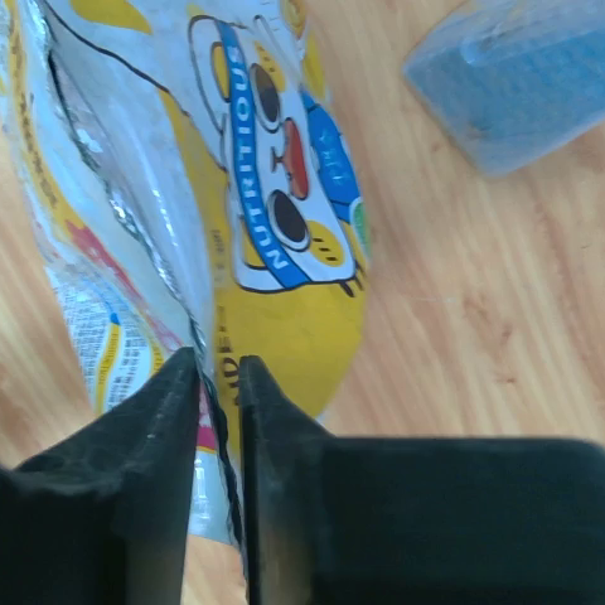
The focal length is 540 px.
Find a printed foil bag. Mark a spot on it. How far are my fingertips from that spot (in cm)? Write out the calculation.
Where the fingertips would meet: at (217, 365), depth ≈ 14.9 cm
Printed foil bag: at (187, 173), depth ≈ 13.8 cm
Forward = object depth - fingertip depth = 13.8 - 14.9 = -1.1 cm
Right of the fingertips ≈ -0.7 cm
Down from the fingertips ≈ -5.0 cm
Straight-line distance = √(forward² + right² + down²) = √((-1.1)² + (-0.7)² + (-5.0)²) = 5.2 cm
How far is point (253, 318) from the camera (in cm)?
17.8
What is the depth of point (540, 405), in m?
0.451
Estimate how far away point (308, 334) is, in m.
0.194
